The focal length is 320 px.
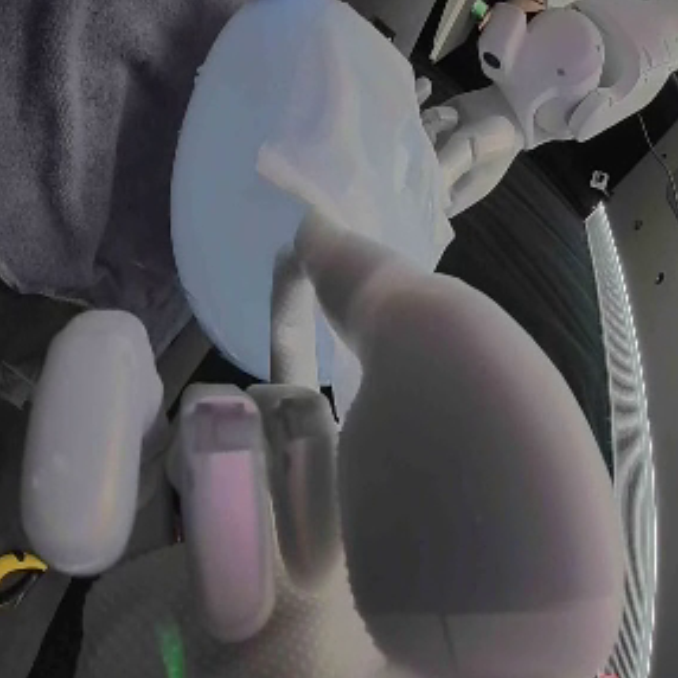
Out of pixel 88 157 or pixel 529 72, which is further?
pixel 529 72

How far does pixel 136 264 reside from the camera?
0.20 m

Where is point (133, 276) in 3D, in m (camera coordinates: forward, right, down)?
(0.200, -0.146, -0.037)

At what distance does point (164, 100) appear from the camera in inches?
5.83

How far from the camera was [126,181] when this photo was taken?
0.15m

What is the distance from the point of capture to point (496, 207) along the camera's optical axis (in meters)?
1.44

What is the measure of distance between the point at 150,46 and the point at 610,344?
202.1 cm

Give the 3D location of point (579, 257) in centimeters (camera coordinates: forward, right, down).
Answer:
(163.9, 149.1, -42.4)

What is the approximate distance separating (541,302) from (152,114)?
1.56m

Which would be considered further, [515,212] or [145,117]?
[515,212]

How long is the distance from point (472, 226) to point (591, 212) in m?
1.47

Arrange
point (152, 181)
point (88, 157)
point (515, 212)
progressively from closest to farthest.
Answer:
point (88, 157) < point (152, 181) < point (515, 212)

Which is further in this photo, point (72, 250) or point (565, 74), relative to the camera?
point (565, 74)

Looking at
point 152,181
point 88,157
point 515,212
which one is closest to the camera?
point 88,157

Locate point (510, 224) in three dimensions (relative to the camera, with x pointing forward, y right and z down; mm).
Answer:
(1441, 860, -471)

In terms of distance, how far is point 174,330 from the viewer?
300 mm

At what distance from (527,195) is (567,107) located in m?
1.74

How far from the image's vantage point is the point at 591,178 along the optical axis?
176.8cm

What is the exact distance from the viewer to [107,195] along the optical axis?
0.13 m

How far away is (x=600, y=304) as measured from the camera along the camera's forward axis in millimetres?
1534

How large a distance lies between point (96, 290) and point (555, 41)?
1.255 ft

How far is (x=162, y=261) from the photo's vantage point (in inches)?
8.95

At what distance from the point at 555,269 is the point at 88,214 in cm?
186.9
